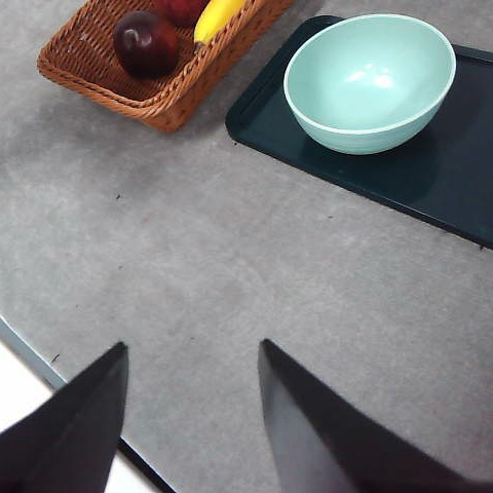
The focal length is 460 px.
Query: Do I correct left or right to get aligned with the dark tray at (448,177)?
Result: Right.
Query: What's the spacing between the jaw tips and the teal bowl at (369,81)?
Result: 359 millimetres.
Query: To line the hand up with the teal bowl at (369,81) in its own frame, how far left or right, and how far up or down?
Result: 153 millimetres to the right; 59 millimetres up.
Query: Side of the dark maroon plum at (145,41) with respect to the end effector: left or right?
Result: Left.
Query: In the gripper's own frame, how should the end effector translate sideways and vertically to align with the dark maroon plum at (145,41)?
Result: 45 millimetres to the left; 94 millimetres up.
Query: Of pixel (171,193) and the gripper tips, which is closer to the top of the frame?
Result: Pixel (171,193).
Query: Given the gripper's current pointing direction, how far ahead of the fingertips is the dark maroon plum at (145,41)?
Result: 392 millimetres.
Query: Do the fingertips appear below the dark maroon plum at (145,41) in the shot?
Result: Yes.
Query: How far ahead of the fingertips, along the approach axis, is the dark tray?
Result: 237 millimetres.
